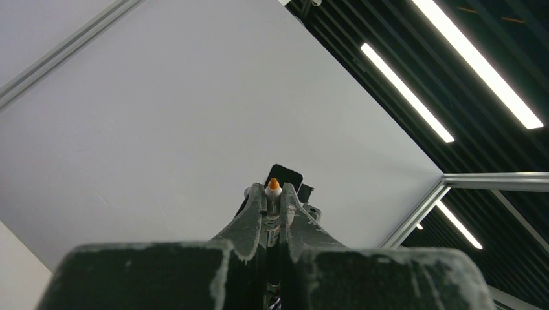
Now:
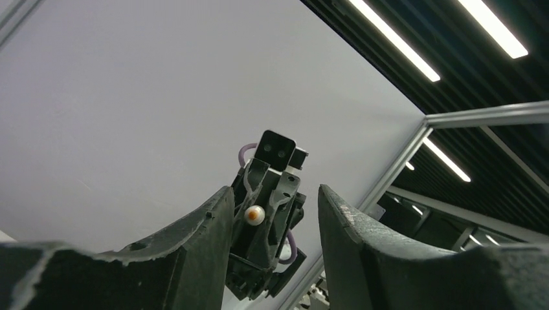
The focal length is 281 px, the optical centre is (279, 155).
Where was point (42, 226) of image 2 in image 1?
[52, 237]
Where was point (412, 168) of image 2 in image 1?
[422, 230]
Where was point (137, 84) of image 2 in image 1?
[170, 112]
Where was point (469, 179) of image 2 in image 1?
[481, 247]
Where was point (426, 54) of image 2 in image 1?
[441, 116]
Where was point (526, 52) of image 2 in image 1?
[541, 124]
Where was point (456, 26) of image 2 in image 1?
[472, 93]
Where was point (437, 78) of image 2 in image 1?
[451, 139]
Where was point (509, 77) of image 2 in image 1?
[524, 146]
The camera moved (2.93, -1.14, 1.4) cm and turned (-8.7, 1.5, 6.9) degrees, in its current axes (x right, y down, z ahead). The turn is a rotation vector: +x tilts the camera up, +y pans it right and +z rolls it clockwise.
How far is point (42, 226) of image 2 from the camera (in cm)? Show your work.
Same point in image 1: (52, 237)
Lens distortion: small
Without the rotation = (52, 237) rotated by (8.7, -1.5, -6.9) degrees = (58, 220)
Shift in x = 58 − 42 = 16 px
Pixels from centre = 58 − 279 = -221 px
Depth = (focal length × move right − pixels from centre × move ahead) / shift = (281 × 2.93 − (-221) × 1.4) / 16 = (823.33 − (-309.4)) / 16 = 1132.73 / 16 = 70.8 cm
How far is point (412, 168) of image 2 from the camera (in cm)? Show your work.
Same point in image 1: (422, 230)
Lens distortion: small
Without the rotation = (422, 230) rotated by (8.7, -1.5, -6.9) degrees = (415, 169)
Shift in x = 415 − 412 = 3 px, too small to triangulate
Depth by eye ≈ 471.6 cm
